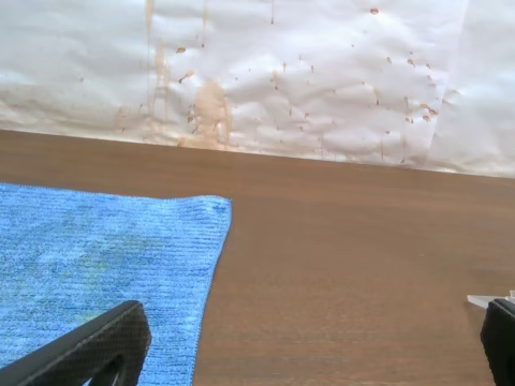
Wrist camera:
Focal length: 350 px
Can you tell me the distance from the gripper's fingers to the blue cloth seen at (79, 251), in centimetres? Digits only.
34.0
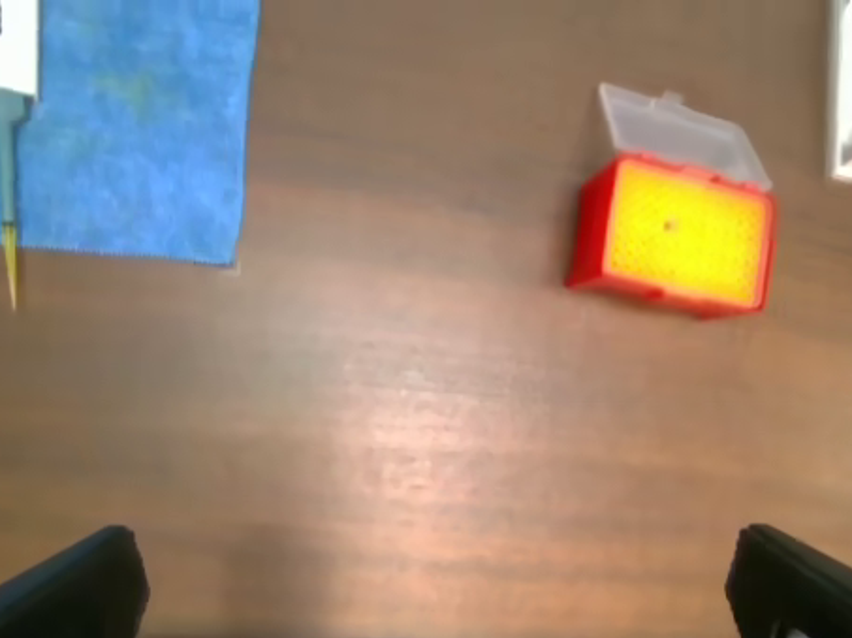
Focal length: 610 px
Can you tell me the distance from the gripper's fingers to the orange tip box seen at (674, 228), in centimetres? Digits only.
37.4
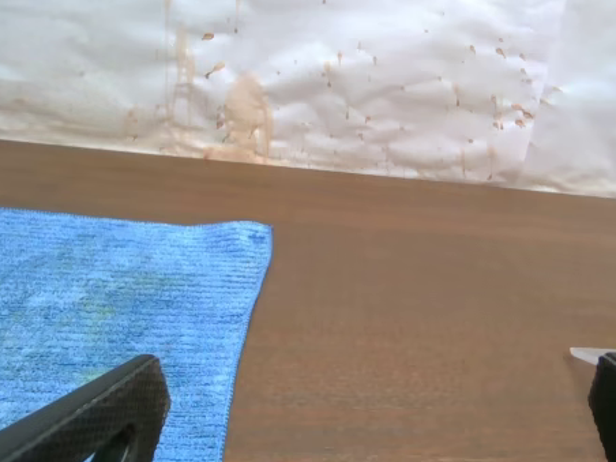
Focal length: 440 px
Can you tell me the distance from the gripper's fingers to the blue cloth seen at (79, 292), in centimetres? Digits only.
34.0
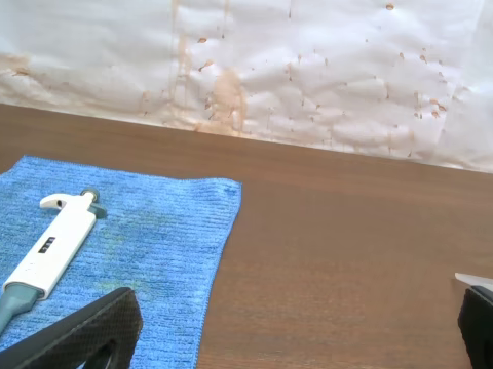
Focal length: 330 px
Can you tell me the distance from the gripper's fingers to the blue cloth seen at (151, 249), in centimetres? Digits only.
27.9
